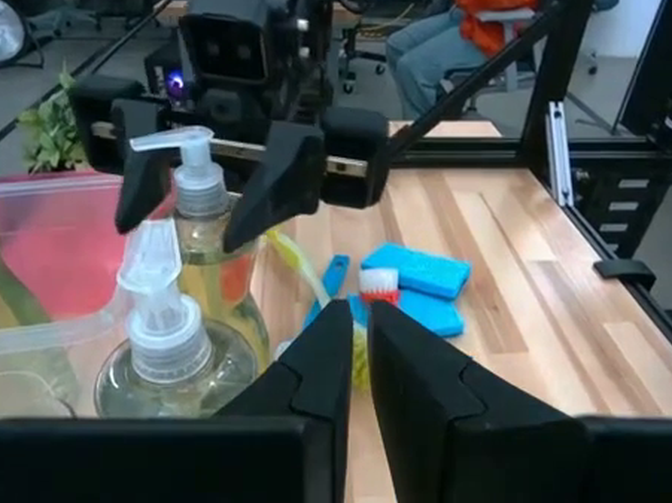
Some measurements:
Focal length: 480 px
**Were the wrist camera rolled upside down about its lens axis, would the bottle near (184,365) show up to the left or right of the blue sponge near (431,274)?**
right

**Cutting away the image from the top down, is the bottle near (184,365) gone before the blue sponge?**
no

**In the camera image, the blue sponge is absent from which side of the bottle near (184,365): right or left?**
left

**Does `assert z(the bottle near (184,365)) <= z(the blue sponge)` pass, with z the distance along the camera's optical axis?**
yes

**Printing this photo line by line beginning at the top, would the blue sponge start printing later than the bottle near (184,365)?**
no

